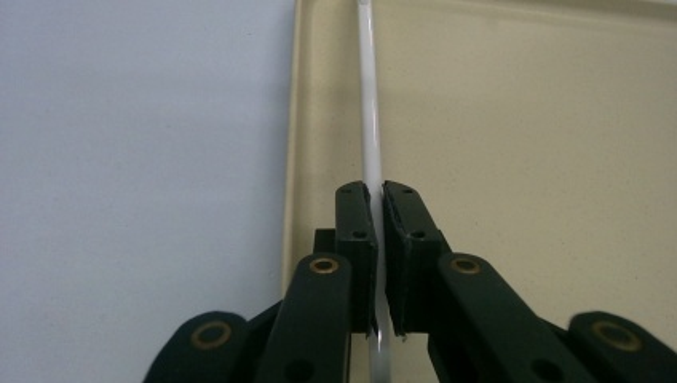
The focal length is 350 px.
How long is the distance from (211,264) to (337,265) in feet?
0.207

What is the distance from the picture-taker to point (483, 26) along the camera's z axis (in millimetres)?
190

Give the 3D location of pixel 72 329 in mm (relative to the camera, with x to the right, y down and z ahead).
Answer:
(-79, 41, 102)

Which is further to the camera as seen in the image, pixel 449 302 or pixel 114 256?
pixel 114 256

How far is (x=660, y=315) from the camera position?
0.130 m

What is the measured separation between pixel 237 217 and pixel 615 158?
17.3 cm

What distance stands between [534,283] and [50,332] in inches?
6.29

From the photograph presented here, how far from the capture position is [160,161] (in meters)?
0.130

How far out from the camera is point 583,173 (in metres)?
0.155

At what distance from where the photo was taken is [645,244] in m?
0.143

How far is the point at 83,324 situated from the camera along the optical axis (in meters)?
0.103

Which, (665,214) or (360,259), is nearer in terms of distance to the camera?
(360,259)

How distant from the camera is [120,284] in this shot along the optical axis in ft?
0.357

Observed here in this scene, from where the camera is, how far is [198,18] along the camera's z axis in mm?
166

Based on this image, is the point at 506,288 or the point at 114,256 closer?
the point at 506,288

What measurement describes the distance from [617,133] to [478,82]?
0.239 ft

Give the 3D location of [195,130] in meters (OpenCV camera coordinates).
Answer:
(-0.057, -0.025, 0.138)
